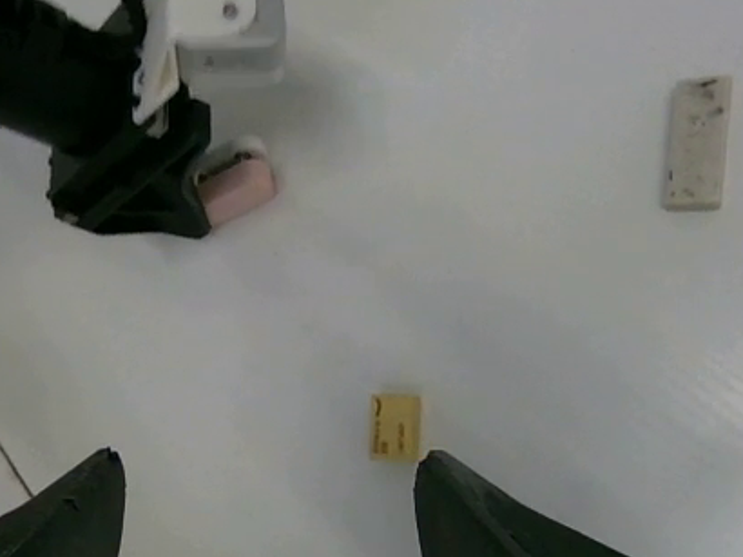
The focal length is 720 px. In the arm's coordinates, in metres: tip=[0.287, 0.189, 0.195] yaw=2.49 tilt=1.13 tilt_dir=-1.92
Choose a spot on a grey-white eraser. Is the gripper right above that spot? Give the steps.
Grey-white eraser: pixel (702, 100)
Going straight down, the gripper lands at: (519, 480)
Error right in the image ~ 0.089 m
Error up in the image ~ 0.154 m
Image right, in the arm's axes = (cos(yaw), sin(yaw)) = (cos(2.49), sin(2.49)) = (-0.795, 0.606)
Image up, in the arm's axes = (-sin(yaw), cos(yaw)) = (-0.606, -0.795)
Move = error right * image right + error up * image up = 0.089 * (-0.795, 0.606) + 0.154 * (-0.606, -0.795) = (-0.164, -0.068) m
Goal = tip + move = (0.287, 0.189) + (-0.164, -0.068) = (0.123, 0.121) m
Distance to move = sqrt((-0.164)**2 + (-0.068)**2) = 0.178 m
Lined up (within 0.02 m)? 0.178 >= 0.02, so no
